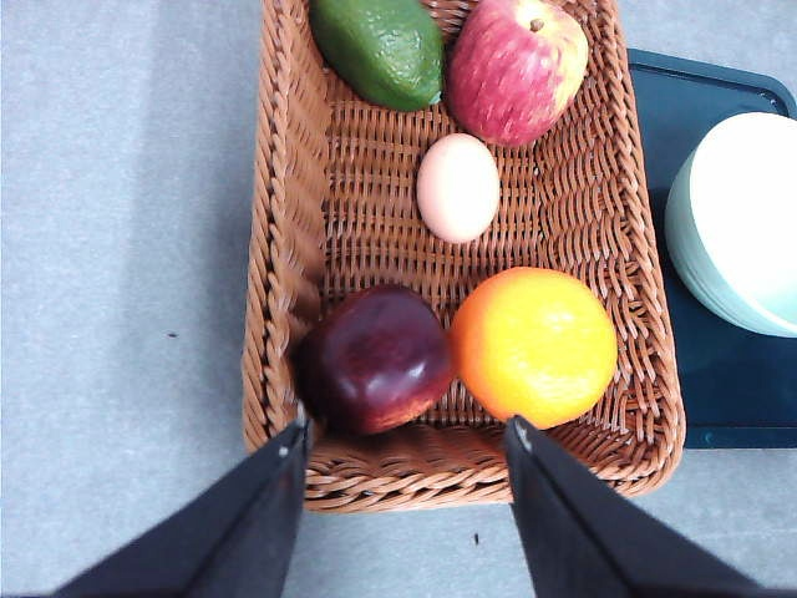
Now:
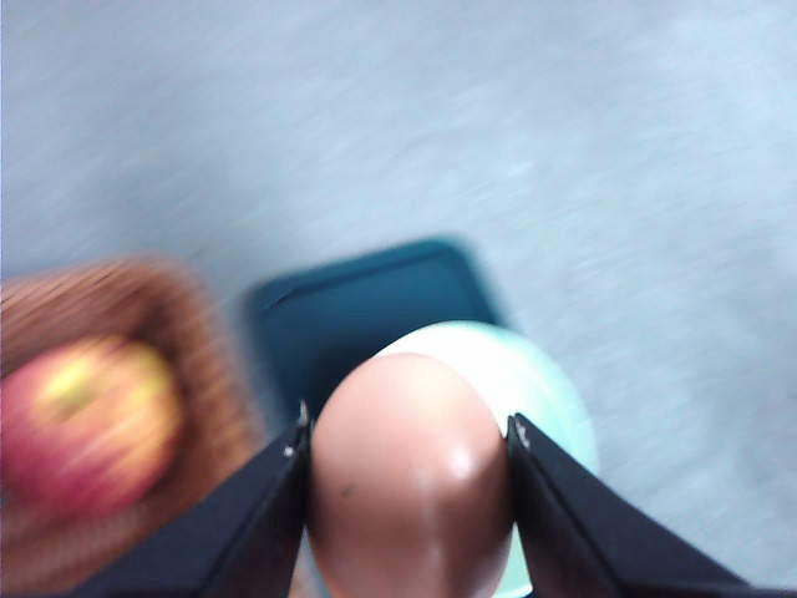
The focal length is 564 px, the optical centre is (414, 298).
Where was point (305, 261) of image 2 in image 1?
[652, 45]
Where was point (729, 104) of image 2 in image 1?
out of view
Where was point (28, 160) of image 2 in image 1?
out of view
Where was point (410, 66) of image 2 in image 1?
out of view
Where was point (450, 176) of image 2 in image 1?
[786, 33]
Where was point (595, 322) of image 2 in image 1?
out of view
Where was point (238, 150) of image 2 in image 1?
out of view
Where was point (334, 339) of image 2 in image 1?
[662, 115]
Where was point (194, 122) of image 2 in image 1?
out of view
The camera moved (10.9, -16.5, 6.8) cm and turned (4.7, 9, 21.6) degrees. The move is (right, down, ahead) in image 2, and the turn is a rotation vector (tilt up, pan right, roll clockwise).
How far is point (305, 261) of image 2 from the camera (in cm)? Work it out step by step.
Match in image 1: (652, 45)
Lens distortion: small
Without the rotation = (652, 45) rotated by (-4.7, -9, -21.6) degrees = (457, 58)
Parallax in y = 58 − 261 = -203 px
Pixels from centre = 58 − 298 = -240 px
Depth = (focal length × move down − pixels from centre × move ahead) ÷ parallax = (564 × (-16.5) − (-240) × 6.8) ÷ (-203) = (-9306 − (-1632)) ÷ (-203) = -7674 ÷ (-203) = 37.8 cm
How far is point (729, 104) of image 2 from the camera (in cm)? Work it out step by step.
Match in image 1: out of view, so can't triangulate
Estimated depth ≈ 61.4 cm
